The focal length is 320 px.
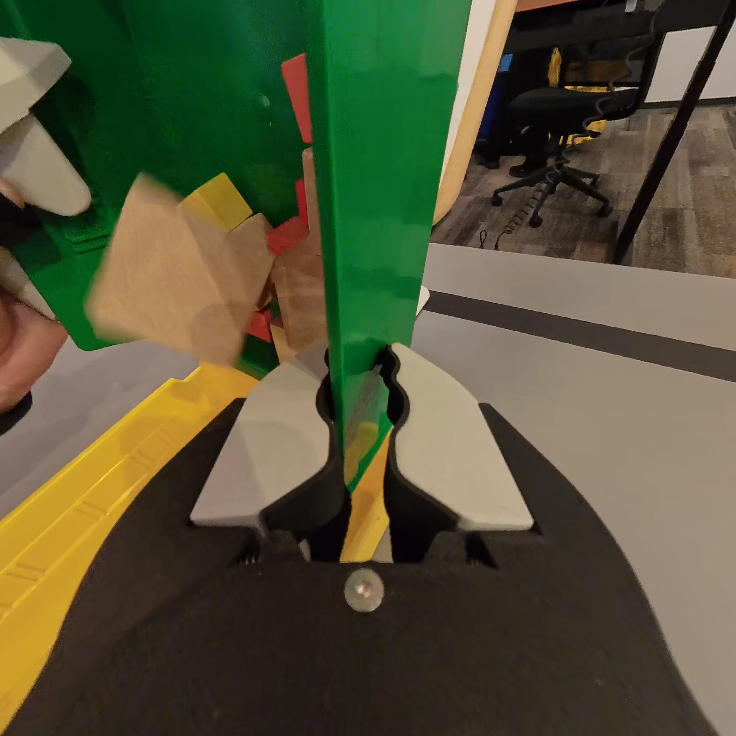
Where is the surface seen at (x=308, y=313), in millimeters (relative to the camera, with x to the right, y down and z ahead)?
(-30, -27, 159)

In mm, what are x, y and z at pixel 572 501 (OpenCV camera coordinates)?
(42, 28, 68)

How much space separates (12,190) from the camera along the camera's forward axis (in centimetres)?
15.1

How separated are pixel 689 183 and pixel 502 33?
2725 mm

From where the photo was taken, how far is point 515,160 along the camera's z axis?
2.699 meters

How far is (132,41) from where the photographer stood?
0.545 feet

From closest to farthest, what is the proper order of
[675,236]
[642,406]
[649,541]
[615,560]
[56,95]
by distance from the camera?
[615,560], [56,95], [649,541], [642,406], [675,236]

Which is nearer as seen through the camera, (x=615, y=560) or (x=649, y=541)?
(x=615, y=560)

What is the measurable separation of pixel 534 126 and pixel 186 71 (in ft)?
7.253

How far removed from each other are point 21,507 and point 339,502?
0.886 ft

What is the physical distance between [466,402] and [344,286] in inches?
1.87

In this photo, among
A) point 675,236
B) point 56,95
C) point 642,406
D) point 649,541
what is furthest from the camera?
point 675,236

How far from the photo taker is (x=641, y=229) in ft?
5.801

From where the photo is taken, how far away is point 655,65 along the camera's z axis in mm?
1518

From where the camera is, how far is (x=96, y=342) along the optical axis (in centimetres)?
21.3

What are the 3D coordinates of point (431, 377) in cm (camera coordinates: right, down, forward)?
(2.0, 0.3, 10.3)

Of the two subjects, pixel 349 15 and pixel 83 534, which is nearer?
pixel 349 15

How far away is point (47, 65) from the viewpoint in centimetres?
14.0

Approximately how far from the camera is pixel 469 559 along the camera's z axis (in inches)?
2.43

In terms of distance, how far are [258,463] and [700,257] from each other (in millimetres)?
2221

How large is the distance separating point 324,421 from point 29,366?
0.225 metres

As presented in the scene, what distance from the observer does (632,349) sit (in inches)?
14.31

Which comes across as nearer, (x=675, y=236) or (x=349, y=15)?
(x=349, y=15)
